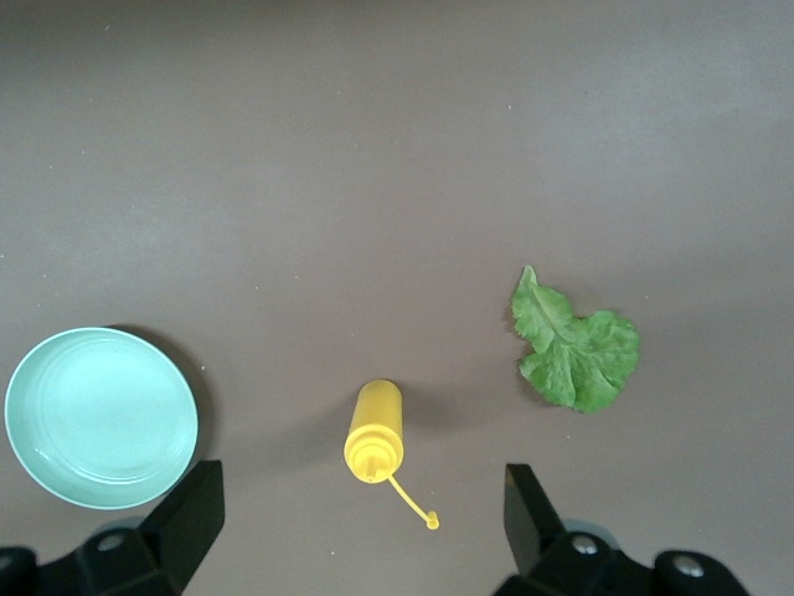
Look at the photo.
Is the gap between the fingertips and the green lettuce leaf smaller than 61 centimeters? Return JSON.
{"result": true}
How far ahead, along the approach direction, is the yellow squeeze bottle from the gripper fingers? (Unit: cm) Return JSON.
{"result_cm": 20.1}
